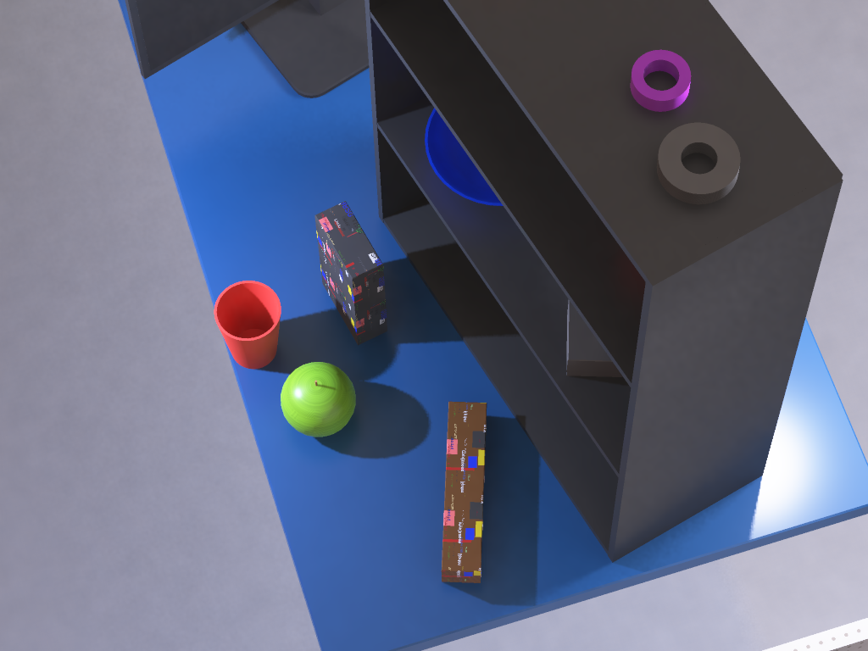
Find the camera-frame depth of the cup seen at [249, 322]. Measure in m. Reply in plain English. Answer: The depth is 2.94 m.
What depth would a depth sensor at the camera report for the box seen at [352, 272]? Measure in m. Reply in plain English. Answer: The camera is 2.80 m from the box seen at [352, 272].
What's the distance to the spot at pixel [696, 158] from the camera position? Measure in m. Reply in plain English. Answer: Looks like 2.27 m.
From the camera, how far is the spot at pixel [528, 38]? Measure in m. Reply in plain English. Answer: 2.33 m.
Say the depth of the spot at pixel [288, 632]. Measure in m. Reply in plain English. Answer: About 3.76 m from the camera.
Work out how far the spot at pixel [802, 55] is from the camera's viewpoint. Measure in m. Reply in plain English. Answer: Around 4.18 m.
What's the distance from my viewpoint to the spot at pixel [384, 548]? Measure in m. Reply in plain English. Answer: About 2.84 m.
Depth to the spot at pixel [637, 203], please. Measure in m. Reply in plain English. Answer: Maybe 2.25 m.
